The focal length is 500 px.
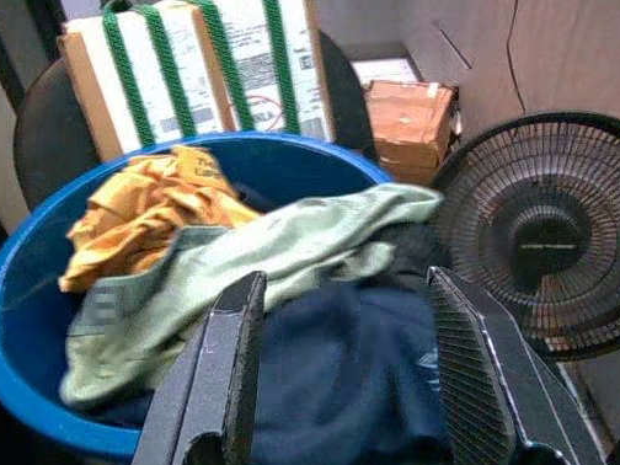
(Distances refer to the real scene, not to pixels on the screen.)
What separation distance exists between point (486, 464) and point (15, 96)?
102.7 cm

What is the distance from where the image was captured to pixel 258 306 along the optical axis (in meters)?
0.10

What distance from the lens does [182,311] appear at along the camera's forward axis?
0.990ft

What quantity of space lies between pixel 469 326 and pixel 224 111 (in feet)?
1.52

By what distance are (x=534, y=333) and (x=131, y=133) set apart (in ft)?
1.83

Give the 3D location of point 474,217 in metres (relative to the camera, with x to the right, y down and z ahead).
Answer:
(0.213, -0.020, 0.662)

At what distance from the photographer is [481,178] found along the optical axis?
2.165 feet

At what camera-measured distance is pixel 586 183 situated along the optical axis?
2.066 ft

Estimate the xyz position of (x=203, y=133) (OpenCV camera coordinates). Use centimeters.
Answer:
(-11.0, -10.2, 51.1)

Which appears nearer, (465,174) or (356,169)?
(356,169)

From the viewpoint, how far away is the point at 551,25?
94.4cm

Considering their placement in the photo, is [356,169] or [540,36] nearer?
[356,169]

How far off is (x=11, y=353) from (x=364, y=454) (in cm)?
24.4

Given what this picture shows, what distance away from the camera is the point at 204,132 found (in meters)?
0.51

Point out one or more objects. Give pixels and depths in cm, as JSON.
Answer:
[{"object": "pale green garment", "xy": [257, 257], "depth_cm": 33.5}, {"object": "navy garment", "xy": [357, 388], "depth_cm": 22.2}, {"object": "yellow cloth", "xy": [140, 215], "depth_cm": 39.7}]

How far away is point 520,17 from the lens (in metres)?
1.06

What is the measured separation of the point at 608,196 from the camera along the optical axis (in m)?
0.63

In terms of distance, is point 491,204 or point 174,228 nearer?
point 174,228
